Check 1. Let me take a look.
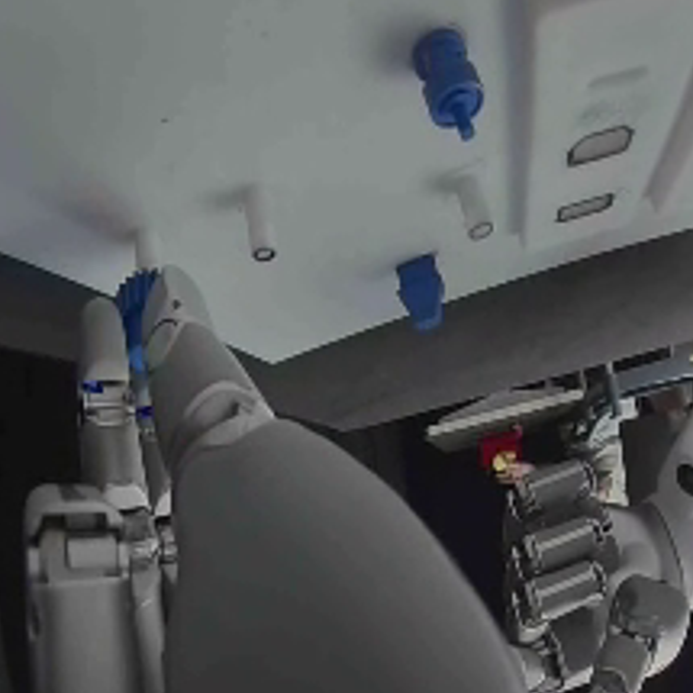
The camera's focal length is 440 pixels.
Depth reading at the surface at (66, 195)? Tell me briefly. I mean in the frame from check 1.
10.9 centimeters.
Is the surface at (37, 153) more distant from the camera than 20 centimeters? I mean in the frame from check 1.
no
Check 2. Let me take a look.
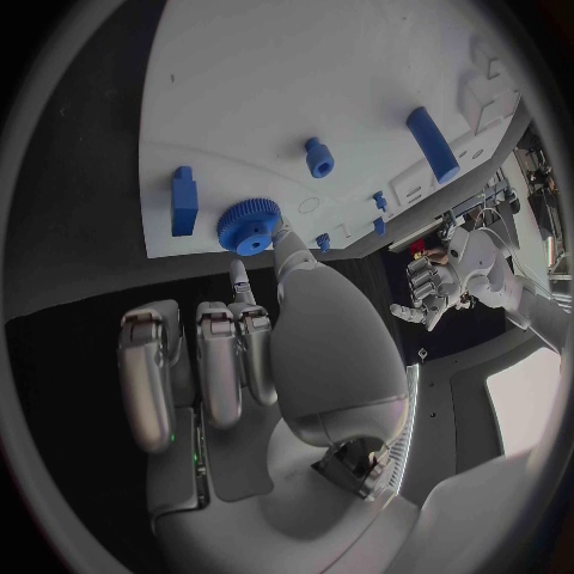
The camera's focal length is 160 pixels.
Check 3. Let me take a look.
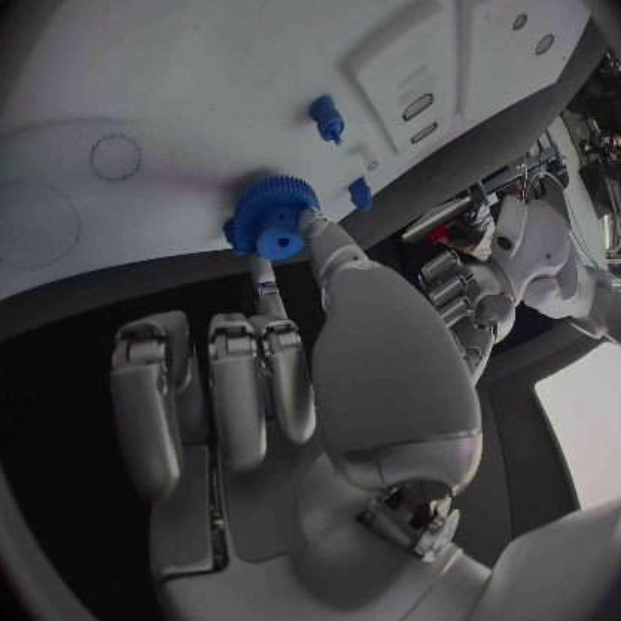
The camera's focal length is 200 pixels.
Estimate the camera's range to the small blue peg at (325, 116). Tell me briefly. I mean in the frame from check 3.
8.1 centimeters, roughly.
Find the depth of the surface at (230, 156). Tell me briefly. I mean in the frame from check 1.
Close to 12.0 centimeters.
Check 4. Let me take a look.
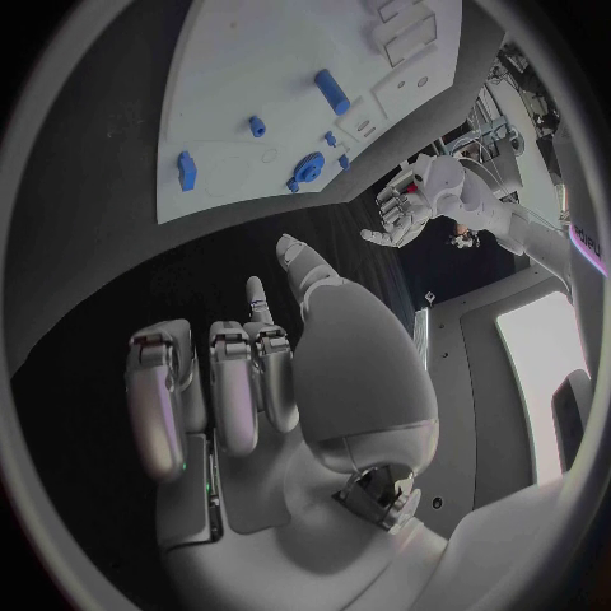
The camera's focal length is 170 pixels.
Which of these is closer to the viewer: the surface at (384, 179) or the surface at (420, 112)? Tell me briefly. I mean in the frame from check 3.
The surface at (420, 112) is the nearer one.
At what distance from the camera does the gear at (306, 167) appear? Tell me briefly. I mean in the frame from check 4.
It's roughly 25.9 centimeters from the lens.
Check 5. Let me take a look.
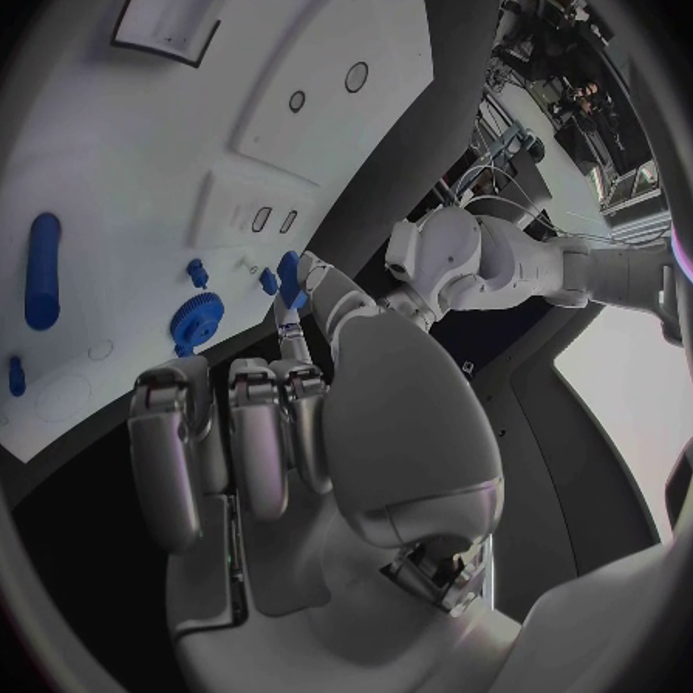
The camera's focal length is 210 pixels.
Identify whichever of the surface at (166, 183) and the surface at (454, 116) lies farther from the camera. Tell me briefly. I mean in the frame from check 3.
It would be the surface at (454, 116).
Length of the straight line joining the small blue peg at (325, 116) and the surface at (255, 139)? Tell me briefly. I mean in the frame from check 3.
I'd say 3.7 centimeters.
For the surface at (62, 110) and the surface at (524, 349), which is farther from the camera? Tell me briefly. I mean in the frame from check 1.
The farther one is the surface at (524, 349).
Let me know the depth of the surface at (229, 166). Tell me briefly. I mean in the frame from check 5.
About 10.1 centimeters.
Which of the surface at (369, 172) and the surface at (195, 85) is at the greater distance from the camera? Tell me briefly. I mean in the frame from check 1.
The surface at (369, 172) is further away.
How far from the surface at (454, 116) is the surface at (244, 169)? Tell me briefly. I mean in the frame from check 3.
I'd say 17.6 centimeters.
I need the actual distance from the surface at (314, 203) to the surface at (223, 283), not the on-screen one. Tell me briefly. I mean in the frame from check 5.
Around 12.0 centimeters.
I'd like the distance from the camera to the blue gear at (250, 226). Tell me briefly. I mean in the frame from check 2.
The camera is 12.5 centimeters from the blue gear at (250, 226).
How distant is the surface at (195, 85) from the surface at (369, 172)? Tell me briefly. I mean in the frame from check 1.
Estimated: 6.4 centimeters.
